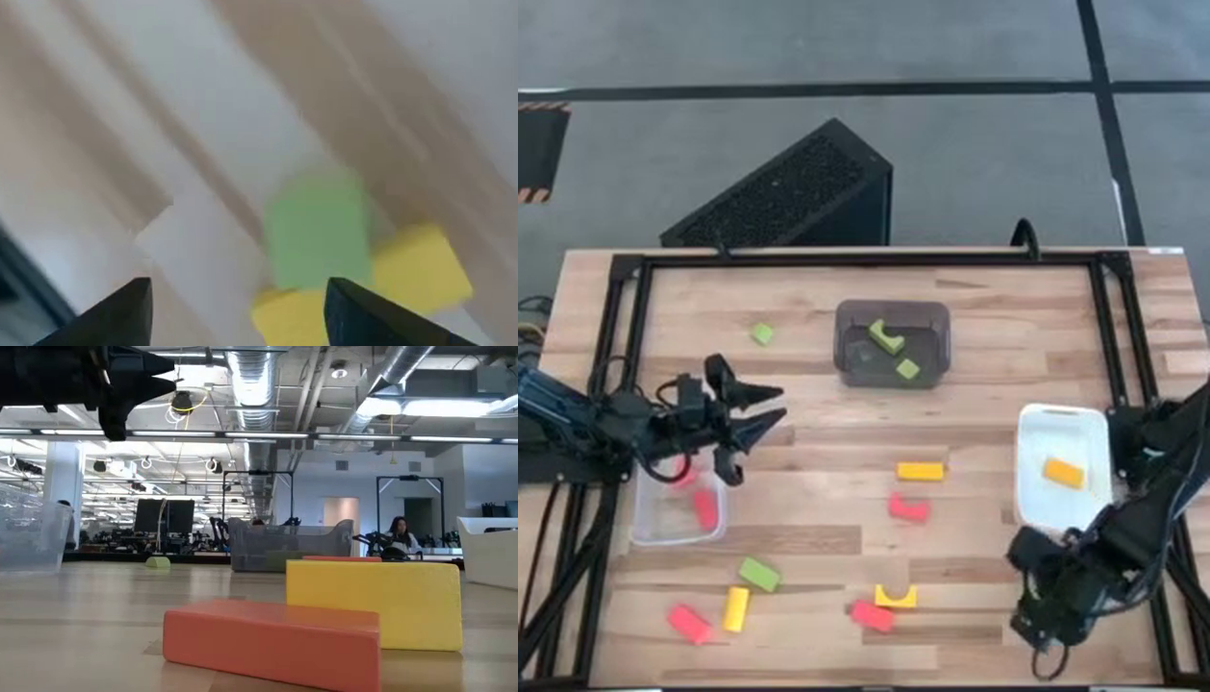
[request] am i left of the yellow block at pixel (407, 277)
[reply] Yes
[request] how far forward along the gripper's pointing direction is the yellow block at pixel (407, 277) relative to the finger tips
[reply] 2.8 cm
